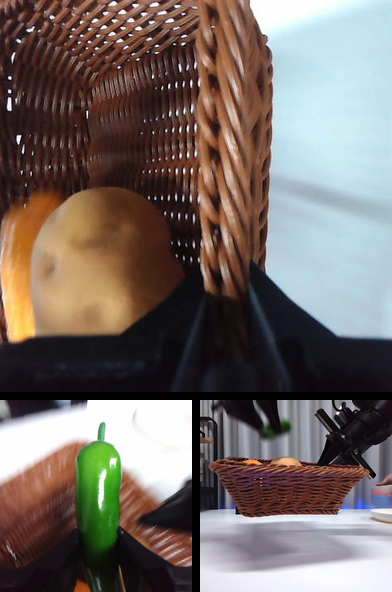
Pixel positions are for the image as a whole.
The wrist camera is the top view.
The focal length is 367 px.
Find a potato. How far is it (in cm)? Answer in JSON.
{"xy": [101, 260], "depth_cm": 15.0}
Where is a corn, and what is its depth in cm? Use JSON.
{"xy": [23, 254], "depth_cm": 18.3}
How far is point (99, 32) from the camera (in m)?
0.211
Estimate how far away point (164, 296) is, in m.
0.156
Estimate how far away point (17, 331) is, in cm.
17.2
